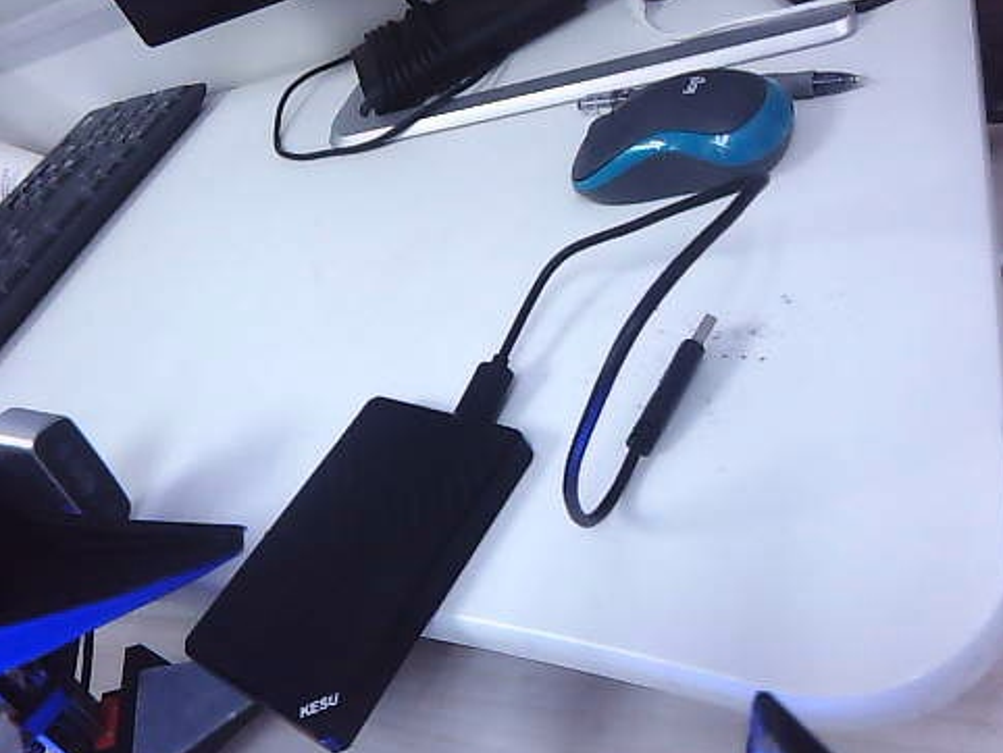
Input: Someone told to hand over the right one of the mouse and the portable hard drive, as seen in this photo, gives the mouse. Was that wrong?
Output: no
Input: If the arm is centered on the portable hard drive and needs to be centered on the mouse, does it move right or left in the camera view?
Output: right
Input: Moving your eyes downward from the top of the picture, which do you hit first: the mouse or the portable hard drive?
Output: the mouse
